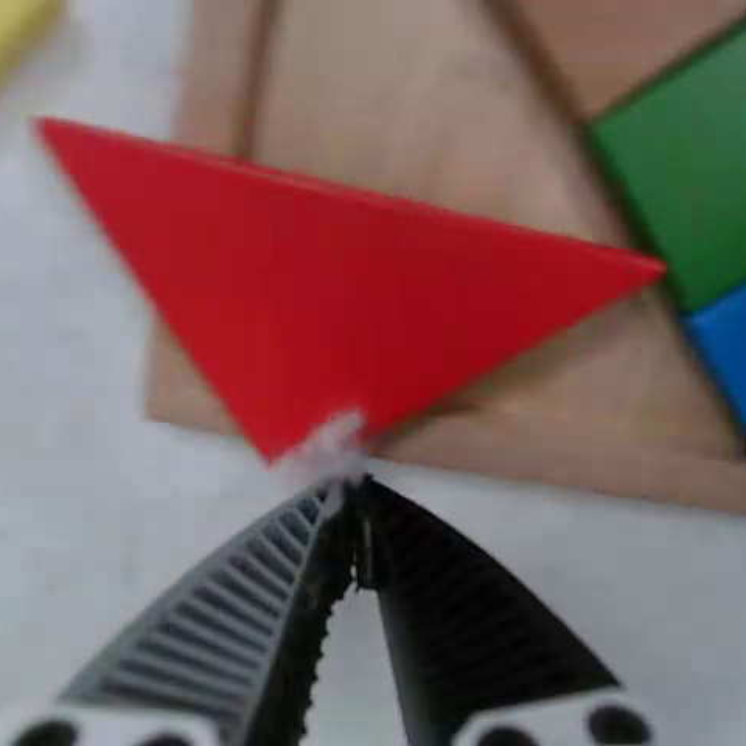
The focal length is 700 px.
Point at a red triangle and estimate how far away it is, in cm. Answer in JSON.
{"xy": [319, 299], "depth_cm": 11.9}
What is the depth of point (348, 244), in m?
0.12
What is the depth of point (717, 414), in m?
0.13
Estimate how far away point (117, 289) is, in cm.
12.7
